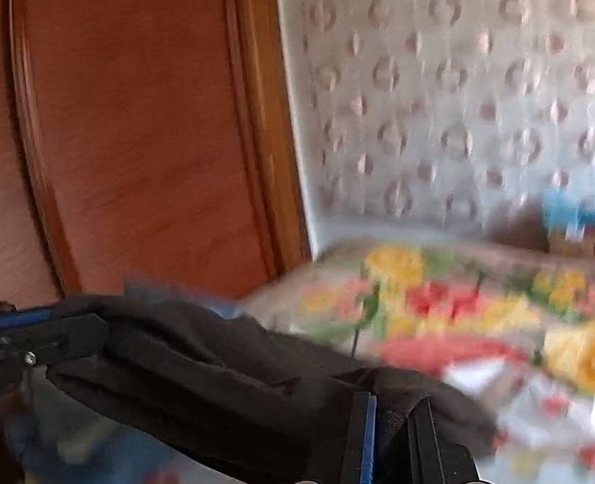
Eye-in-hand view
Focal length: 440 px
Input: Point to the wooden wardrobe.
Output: (106,93)
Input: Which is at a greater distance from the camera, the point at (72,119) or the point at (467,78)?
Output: the point at (467,78)
